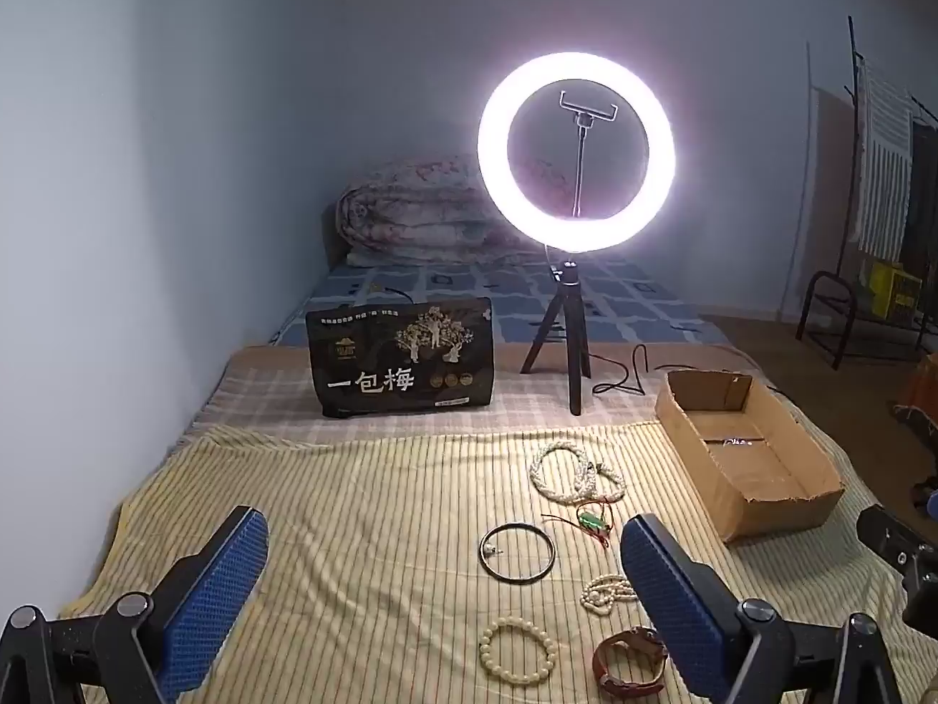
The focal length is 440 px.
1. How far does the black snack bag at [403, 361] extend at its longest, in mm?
236 mm
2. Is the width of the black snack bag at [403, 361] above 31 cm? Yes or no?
No
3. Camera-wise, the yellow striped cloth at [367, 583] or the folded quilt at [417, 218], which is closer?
The yellow striped cloth
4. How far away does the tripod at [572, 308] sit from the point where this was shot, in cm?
57.0 cm
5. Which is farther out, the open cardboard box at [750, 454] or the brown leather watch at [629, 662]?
The open cardboard box
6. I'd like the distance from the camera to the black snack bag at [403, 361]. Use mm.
562 mm
